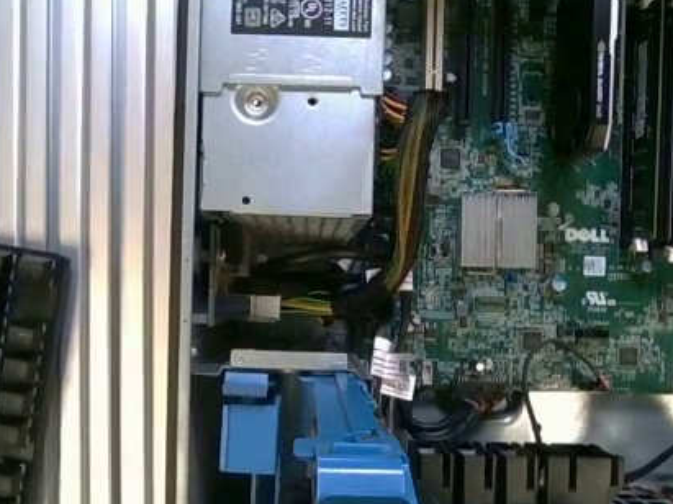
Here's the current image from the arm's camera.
How far does the camera sit from point (554, 249)?
15.4 in

which is nearer, point (290, 66) or point (113, 462)
Point (290, 66)

Estimate how far from the lens point (383, 406) is.
15.1 in

